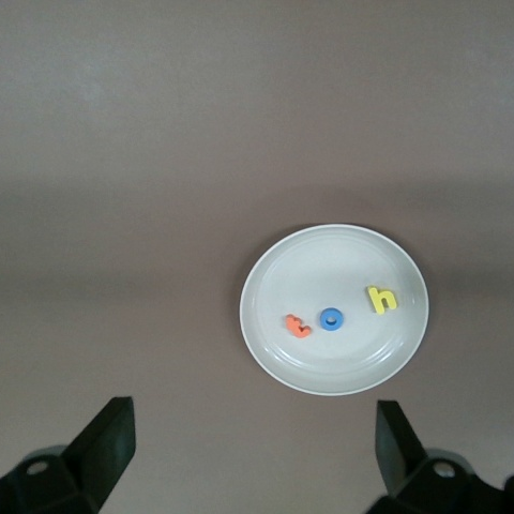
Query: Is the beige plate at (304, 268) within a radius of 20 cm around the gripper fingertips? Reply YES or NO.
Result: NO.
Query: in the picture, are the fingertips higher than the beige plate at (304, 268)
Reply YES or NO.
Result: NO.
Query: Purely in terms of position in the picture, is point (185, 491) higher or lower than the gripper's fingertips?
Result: Lower.
